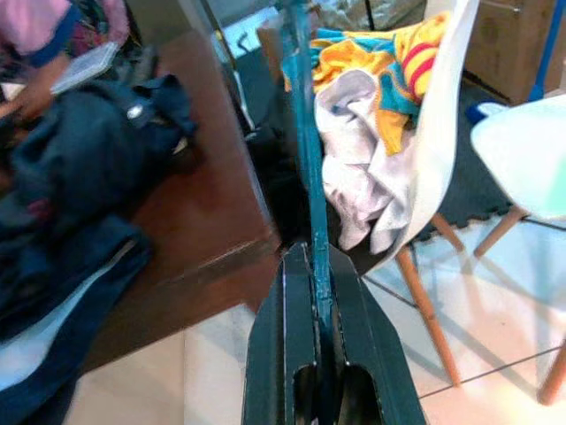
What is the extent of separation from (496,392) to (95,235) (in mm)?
870

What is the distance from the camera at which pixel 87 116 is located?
13.23 inches

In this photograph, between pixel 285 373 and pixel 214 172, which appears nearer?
pixel 285 373

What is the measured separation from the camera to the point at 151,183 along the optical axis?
35.6 centimetres

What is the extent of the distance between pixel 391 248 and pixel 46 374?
38.8 cm

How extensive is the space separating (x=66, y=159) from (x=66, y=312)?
0.140 meters

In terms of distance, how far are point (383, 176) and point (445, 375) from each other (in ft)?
2.116

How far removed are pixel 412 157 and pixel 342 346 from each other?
0.375m

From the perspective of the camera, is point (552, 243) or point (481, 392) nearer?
point (481, 392)

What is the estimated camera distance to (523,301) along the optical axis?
872mm

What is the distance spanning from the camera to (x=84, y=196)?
32.2 centimetres

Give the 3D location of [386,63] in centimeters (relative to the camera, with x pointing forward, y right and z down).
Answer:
(49.6, 14.3, -19.8)

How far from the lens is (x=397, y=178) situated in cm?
41.0

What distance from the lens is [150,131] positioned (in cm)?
33.3

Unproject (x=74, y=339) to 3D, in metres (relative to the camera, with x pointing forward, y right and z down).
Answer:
(0.233, -0.135, 0.086)

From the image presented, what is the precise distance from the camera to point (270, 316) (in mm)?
75

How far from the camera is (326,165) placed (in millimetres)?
435

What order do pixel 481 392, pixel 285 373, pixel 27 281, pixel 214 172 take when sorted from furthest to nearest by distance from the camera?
pixel 481 392, pixel 214 172, pixel 27 281, pixel 285 373

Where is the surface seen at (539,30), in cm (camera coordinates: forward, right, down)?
(106.7, 75.7, -51.8)

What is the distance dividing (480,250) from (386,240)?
0.648 meters

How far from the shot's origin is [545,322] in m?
0.831

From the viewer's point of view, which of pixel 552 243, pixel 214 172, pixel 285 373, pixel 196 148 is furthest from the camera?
pixel 552 243

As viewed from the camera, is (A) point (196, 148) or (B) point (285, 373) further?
(A) point (196, 148)
